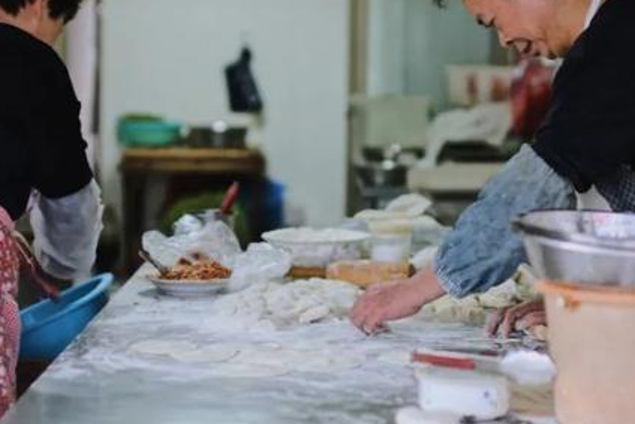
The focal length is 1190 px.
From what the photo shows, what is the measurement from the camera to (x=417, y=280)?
2380mm

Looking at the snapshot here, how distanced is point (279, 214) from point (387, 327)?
5.53 m

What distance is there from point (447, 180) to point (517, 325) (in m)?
4.16

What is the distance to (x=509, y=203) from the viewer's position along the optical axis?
2.21 m

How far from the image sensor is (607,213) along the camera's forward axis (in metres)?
2.01

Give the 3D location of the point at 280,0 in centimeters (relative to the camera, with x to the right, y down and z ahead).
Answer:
(-25, -144, 814)

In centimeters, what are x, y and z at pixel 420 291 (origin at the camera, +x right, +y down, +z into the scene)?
(20, 16, 237)

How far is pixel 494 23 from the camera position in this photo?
100 inches

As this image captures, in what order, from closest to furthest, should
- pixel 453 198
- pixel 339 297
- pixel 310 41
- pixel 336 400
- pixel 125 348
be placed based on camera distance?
pixel 336 400, pixel 125 348, pixel 339 297, pixel 453 198, pixel 310 41

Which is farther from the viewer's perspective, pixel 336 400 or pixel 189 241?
pixel 189 241

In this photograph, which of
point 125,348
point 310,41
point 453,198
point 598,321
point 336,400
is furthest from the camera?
point 310,41

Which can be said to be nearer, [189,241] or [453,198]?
[189,241]

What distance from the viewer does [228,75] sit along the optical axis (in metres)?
8.15

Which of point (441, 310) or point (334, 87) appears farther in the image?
point (334, 87)

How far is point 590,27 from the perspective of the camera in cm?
228

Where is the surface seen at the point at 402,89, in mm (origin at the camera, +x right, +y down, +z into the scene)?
(568, -825, 8018)

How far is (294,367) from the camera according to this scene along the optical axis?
226 cm

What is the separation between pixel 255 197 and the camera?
8.07 m

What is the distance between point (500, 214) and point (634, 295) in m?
0.55

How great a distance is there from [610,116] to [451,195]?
4.52m

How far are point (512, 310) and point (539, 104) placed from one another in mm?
5059

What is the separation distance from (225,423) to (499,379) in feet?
1.46

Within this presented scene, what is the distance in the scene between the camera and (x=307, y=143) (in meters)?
8.23
